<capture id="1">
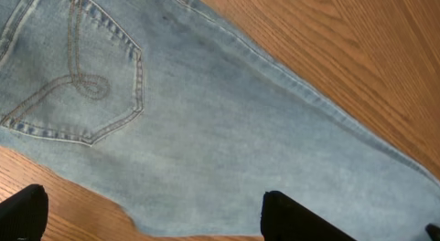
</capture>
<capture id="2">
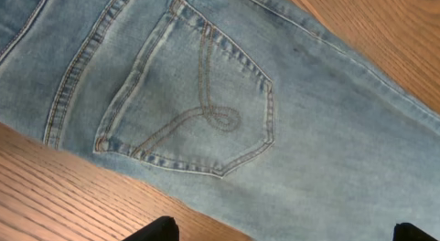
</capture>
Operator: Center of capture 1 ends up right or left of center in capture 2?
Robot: Right
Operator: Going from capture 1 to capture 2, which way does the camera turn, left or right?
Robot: Left
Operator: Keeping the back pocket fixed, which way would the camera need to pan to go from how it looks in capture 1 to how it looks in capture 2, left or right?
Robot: Left
